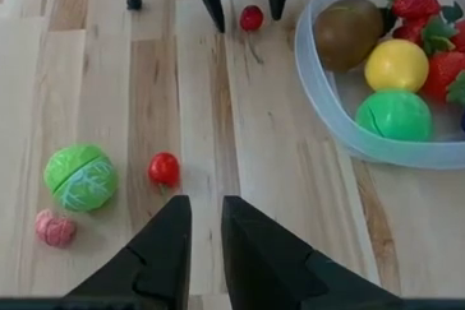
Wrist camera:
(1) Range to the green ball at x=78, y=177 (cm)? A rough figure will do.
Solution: Looks like 28 cm.
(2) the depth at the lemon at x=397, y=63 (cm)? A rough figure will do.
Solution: That's 31 cm.
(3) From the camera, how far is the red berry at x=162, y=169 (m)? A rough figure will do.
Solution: Maybe 0.30 m.
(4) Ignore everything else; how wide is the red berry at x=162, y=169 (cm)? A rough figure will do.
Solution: I'd put it at 2 cm.
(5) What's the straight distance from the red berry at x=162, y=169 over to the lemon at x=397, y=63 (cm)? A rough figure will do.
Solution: Approximately 19 cm.
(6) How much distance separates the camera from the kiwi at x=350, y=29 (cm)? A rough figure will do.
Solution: The camera is 31 cm from the kiwi at x=350, y=29.
